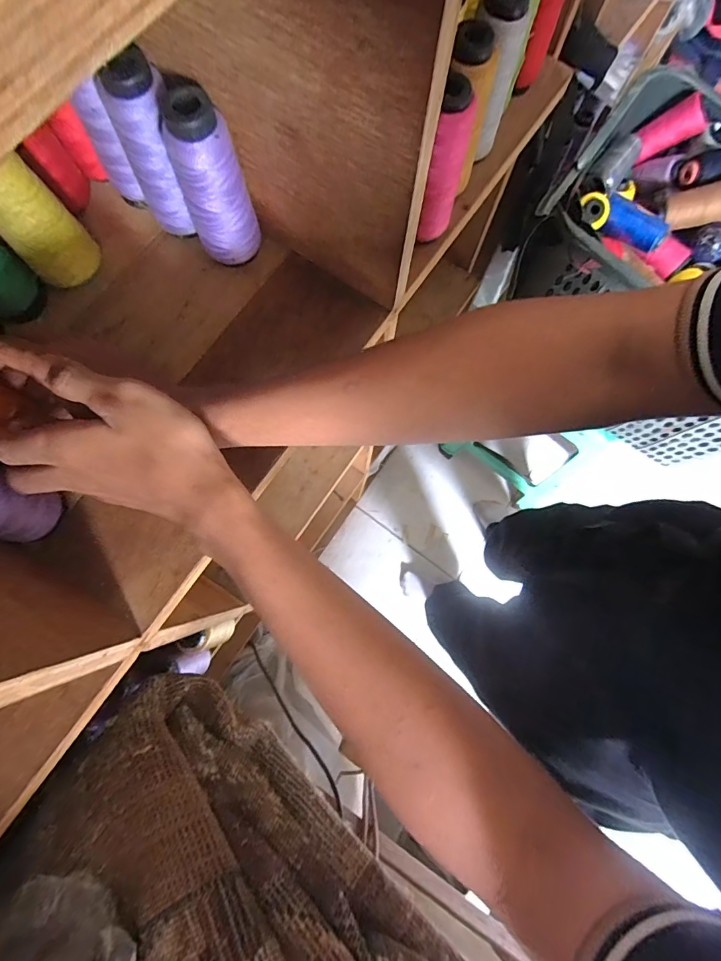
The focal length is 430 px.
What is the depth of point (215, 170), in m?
0.303
